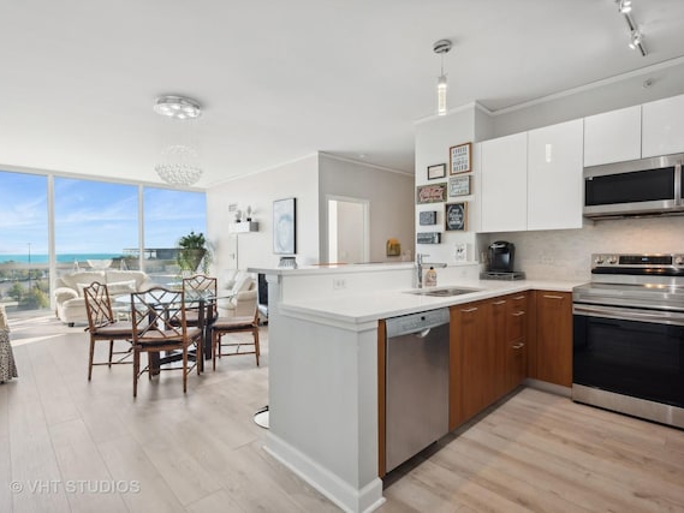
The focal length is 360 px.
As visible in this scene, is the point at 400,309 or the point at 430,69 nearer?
the point at 400,309

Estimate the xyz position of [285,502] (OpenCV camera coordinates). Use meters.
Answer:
(-0.27, 1.18, 1.71)

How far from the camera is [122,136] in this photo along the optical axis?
4.72 m

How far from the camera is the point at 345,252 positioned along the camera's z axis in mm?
7474

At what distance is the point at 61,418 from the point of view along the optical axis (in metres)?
2.63

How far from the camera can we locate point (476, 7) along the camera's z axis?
218 centimetres

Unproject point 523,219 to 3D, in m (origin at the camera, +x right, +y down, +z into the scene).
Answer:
(1.67, -0.34, 3.22)

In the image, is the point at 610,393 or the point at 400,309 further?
the point at 610,393

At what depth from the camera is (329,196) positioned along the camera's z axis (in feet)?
18.7

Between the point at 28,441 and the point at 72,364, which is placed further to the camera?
the point at 72,364

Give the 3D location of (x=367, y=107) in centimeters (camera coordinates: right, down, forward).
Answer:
(28, -159, 380)

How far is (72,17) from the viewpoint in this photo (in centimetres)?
233

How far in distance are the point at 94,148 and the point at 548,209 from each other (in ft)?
19.4

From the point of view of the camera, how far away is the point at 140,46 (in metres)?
2.65

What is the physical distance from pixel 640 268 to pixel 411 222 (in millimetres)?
4443

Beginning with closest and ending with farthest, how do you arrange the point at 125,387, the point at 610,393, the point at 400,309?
the point at 400,309, the point at 610,393, the point at 125,387

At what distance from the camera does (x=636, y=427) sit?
2357 mm

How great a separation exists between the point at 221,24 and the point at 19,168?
6.32 metres

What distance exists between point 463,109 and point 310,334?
2.97m

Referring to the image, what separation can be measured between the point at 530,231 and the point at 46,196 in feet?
26.3

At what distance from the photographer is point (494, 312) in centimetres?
256

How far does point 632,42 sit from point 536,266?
1.93 meters

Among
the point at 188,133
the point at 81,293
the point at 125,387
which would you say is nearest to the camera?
the point at 125,387
